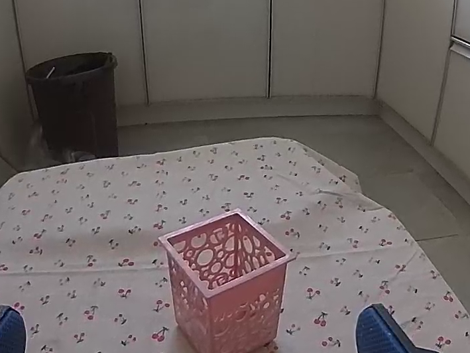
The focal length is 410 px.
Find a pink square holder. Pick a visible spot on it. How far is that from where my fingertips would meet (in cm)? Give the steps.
Where the fingertips would meet: at (192, 304), depth ≈ 13.1 cm
Pink square holder: at (225, 288), depth ≈ 27.1 cm
Forward = object depth - fingertip depth = 27.1 - 13.1 = 14.0 cm
Right of the fingertips ≈ 2.2 cm
Down from the fingertips ≈ 2.7 cm
Total distance = sqrt(forward^2 + right^2 + down^2) = sqrt(14.0^2 + 2.2^2 + 2.7^2) = 14.4 cm
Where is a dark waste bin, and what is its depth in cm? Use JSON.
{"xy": [73, 103], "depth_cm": 100.7}
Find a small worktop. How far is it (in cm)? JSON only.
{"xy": [73, 242], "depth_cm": 47.1}
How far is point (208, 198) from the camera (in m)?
0.531
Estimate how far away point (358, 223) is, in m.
0.483
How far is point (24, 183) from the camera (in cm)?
60.0
